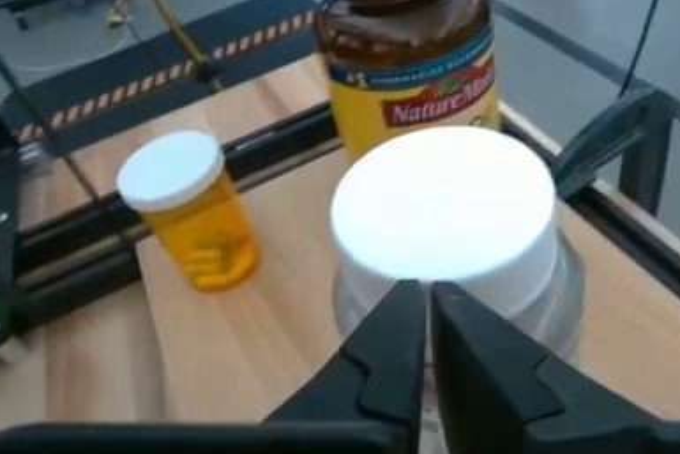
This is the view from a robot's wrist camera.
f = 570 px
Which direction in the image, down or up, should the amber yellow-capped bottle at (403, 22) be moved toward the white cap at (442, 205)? Down.
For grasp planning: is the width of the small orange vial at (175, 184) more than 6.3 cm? No.
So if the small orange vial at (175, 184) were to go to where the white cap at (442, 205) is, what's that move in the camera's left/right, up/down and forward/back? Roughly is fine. 10 cm right, 1 cm down, 11 cm back.
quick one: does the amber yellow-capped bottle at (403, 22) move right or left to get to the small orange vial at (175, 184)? Left.
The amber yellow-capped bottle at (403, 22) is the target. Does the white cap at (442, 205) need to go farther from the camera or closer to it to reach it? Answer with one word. Farther.
